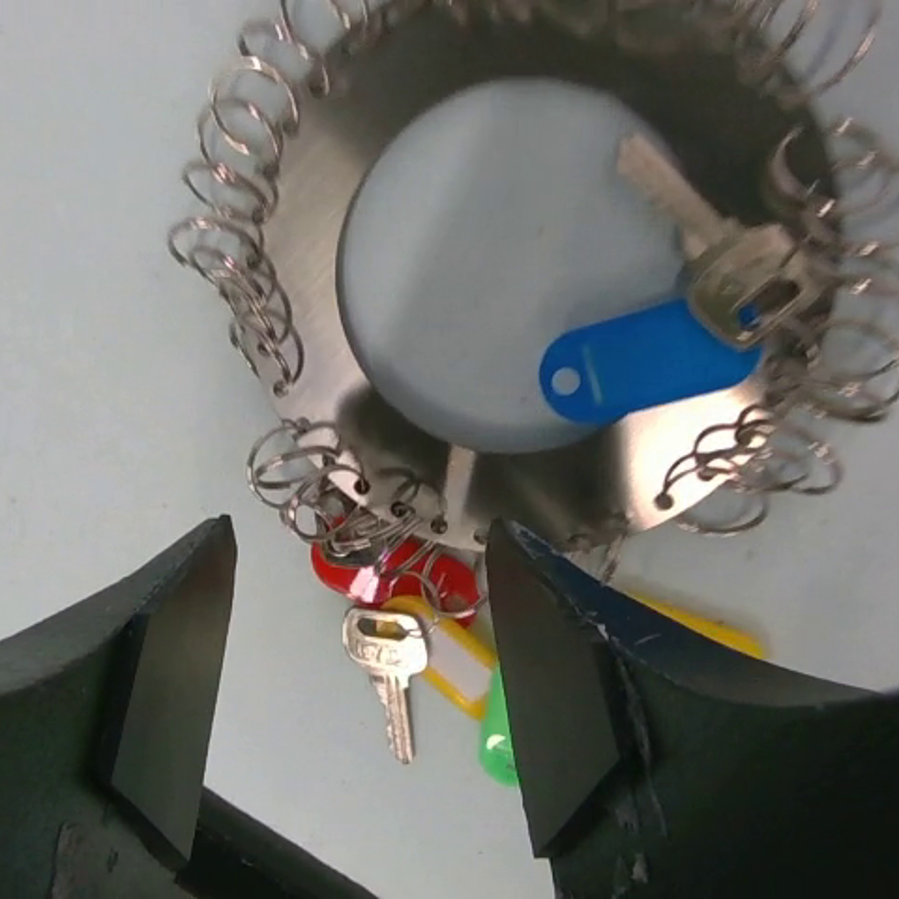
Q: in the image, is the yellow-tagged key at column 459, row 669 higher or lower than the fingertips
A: lower
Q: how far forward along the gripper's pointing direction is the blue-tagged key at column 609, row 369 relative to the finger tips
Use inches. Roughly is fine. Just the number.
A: 2
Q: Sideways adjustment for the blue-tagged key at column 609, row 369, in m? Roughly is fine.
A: 0.06 right
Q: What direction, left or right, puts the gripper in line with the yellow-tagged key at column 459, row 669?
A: right
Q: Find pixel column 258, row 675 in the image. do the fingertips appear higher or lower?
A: higher
